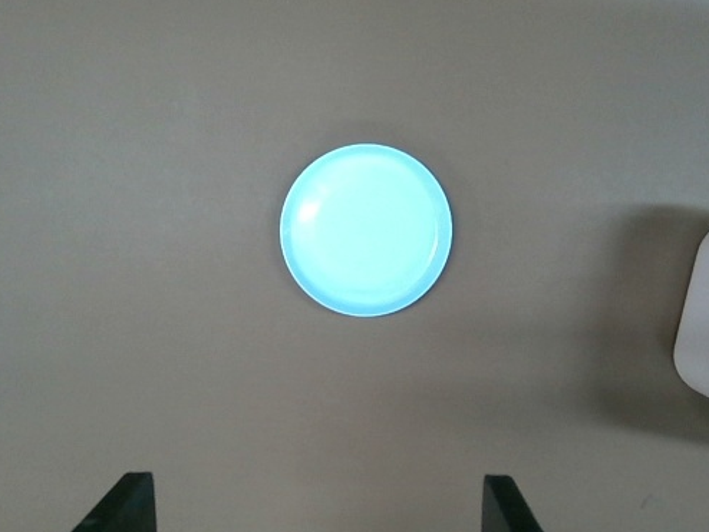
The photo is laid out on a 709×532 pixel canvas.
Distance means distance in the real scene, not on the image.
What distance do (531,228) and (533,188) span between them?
4.4cm

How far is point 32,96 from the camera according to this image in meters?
0.628

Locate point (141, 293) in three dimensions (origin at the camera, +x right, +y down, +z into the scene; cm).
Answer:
(-24.3, 3.2, 63.2)

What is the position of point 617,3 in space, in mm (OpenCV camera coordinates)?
(285, -283, 613)

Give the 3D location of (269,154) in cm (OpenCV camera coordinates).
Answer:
(-9.5, -12.4, 62.5)

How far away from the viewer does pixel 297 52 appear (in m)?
0.621

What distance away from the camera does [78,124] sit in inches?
24.72

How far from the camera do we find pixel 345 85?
0.621 meters

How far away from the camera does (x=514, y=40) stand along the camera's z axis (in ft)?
2.021

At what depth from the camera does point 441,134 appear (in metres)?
0.621

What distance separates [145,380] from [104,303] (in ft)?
0.331

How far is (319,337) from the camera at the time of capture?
630 millimetres

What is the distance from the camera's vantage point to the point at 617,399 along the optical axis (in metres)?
0.626

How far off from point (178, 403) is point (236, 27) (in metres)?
0.427

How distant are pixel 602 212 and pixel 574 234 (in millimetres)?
38

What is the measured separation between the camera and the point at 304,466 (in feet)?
2.082

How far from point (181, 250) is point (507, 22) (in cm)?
43.8

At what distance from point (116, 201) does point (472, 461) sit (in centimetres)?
50.3
